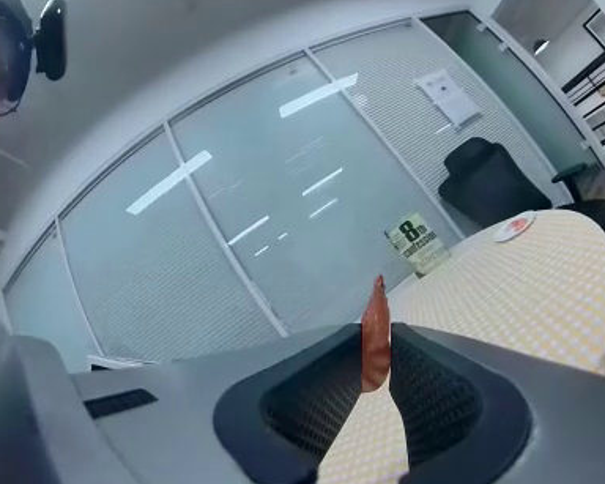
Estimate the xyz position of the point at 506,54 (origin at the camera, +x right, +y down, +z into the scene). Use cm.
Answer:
(195.4, -191.5, 136.4)

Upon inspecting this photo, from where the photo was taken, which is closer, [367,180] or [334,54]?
[367,180]

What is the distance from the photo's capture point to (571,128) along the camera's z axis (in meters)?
1.178

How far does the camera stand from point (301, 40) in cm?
145.9

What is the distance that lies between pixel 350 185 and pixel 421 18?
1854mm

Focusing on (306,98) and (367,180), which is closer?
(367,180)

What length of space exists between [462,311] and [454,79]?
182.3cm

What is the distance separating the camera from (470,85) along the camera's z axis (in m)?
1.286

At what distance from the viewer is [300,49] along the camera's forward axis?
1422mm

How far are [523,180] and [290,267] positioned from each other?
141.8 centimetres

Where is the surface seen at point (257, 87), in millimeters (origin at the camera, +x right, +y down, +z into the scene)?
(-349, -999, 1432)

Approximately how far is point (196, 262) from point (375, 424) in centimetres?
118.7

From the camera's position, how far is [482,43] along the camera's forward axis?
1.476 metres

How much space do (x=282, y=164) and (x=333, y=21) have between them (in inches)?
53.94

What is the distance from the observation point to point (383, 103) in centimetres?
133.6

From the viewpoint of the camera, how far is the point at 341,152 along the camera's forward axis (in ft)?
4.321

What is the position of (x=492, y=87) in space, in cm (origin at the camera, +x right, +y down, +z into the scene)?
(183.6, -156.4, 157.5)

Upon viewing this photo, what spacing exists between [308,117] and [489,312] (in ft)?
4.585

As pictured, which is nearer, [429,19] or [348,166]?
[348,166]

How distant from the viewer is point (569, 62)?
4.342 ft

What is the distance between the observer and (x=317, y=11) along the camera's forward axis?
1.490 metres
